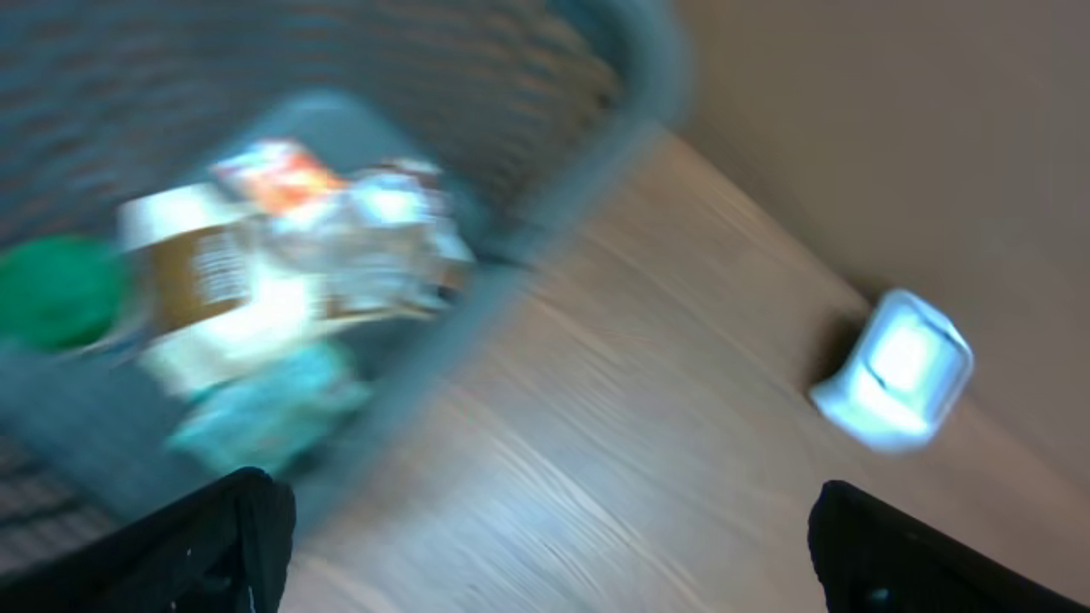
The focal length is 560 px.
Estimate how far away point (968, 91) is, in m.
0.43
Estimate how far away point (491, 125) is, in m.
0.42
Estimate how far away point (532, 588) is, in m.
0.46
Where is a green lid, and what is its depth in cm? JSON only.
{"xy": [62, 271], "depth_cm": 32.6}
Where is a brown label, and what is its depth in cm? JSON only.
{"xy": [198, 266], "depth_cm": 38.8}
